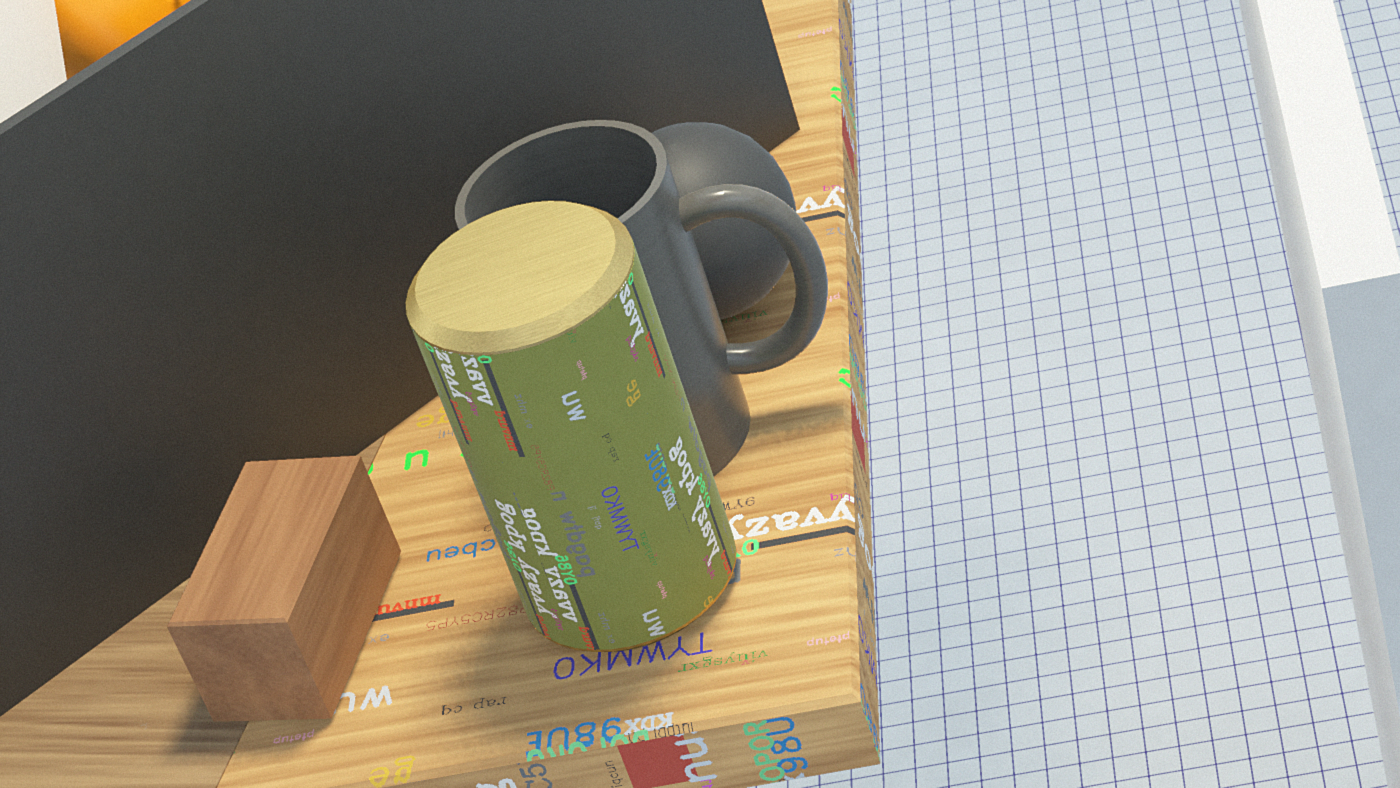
What's the distance from my viewpoint to point x=1016, y=326 (m)?
2.07

I wonder if point x=984, y=330 is further away from the camera than the can located at x=574, y=424. (Y/N)
Y

Is point x=985, y=432 nearer the camera than the block located at x=286, y=590, or is it the reverse?
block located at x=286, y=590

Is it the case that point x=451, y=452 lies farther from the camera than point x=1286, y=484? (Y/N)
N

What depth would a depth sensor at the camera report for point x=452, y=458 (m)?
1.05

Distance from the block located at x=286, y=590 to the can located at x=574, y=424 (m)?
0.11

